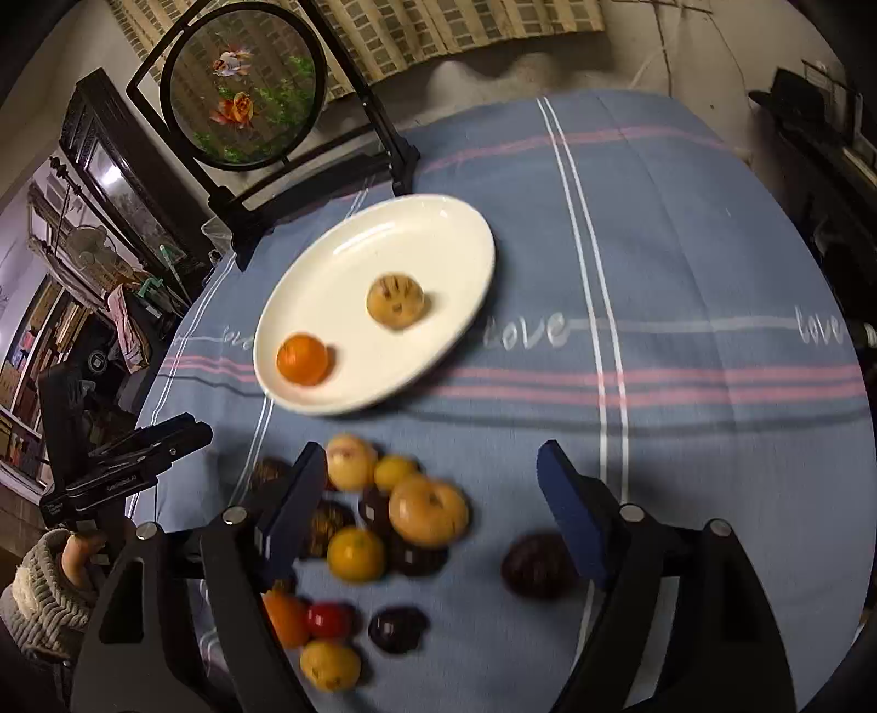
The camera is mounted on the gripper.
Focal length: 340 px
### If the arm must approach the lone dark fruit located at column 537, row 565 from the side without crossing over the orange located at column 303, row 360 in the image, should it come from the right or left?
Right.

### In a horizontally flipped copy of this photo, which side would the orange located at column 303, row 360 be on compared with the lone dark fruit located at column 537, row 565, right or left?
Right.

